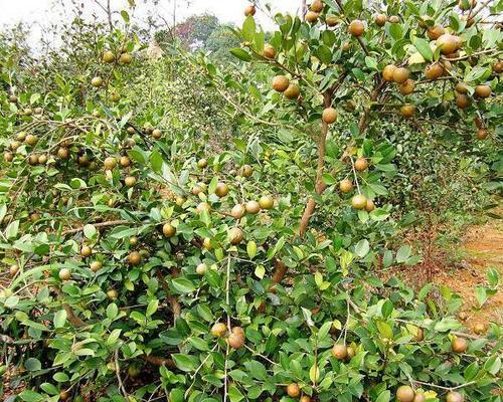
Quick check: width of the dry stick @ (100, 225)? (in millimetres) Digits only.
19
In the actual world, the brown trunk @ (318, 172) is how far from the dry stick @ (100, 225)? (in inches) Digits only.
41.5
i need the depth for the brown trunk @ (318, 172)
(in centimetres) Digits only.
335.3
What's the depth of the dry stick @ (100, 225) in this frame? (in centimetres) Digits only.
330.5
